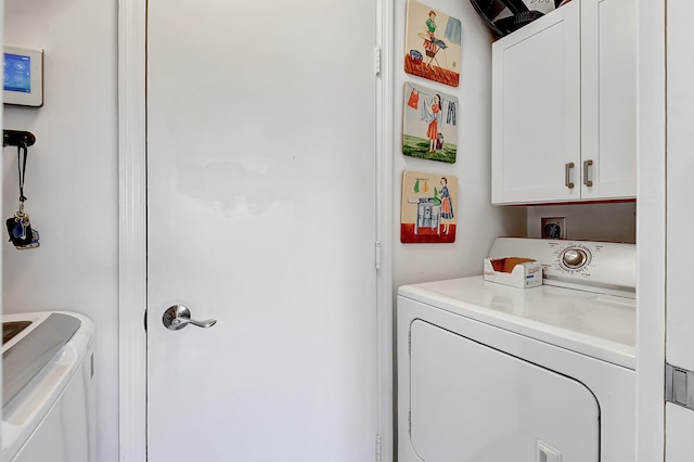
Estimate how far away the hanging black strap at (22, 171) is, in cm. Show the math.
Edges: (22, 145), (22, 203)
Real size ≈ 16.3 cm
Size in the image = 203 - 145 = 58 px
Focal length ≈ 330 px
Distance = focal length * real size / size in the image = 330 * 16.3 / 58 = 92.7 cm
